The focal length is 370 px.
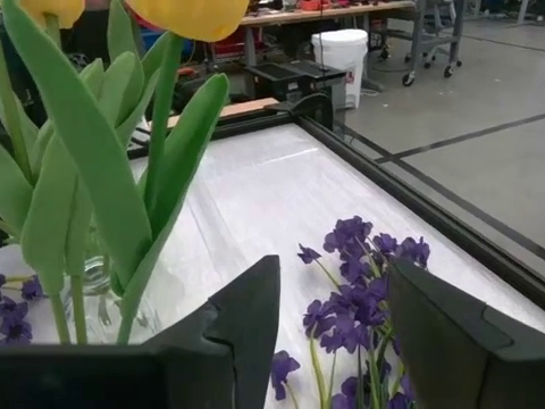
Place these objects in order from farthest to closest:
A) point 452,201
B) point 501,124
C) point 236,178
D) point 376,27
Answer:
1. point 376,27
2. point 501,124
3. point 452,201
4. point 236,178

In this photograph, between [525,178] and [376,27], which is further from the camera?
[376,27]

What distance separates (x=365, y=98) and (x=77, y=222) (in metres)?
3.481

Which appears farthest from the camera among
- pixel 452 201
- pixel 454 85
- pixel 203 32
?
pixel 454 85

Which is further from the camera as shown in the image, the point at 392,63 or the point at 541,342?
the point at 392,63

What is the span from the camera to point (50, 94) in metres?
0.090

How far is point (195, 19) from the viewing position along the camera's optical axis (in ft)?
0.279

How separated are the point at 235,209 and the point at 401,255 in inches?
9.38

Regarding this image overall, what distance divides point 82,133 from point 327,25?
11.622ft

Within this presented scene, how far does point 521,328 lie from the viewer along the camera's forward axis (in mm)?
62

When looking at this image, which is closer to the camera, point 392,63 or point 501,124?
point 501,124

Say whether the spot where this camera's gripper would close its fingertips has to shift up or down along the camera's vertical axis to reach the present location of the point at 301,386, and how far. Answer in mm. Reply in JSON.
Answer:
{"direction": "down", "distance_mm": 125}

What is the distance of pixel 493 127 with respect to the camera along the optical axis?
263.3 cm

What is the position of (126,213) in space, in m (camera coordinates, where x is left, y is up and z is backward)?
(0.045, -0.003, -0.117)

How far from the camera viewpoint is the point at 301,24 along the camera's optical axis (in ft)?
10.491

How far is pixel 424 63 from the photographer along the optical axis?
13.412 ft

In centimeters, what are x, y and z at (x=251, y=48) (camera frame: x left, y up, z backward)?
(17.2, 132.5, -313.8)

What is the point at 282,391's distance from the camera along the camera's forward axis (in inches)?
10.91

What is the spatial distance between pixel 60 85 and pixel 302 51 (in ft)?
11.172

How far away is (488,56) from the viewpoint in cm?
419.5

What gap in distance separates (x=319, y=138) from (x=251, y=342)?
632 millimetres

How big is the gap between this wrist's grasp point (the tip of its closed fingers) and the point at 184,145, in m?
0.063

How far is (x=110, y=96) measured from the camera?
0.166m

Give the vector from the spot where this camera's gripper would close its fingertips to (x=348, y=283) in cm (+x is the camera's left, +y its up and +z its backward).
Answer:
(-6.0, -6.3, -26.8)

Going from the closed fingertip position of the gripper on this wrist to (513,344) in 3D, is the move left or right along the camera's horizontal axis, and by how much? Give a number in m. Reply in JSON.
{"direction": "right", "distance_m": 0.020}

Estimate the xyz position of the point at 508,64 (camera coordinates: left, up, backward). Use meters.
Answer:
(-2.646, 1.577, -3.897)

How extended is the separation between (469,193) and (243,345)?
7.208 feet
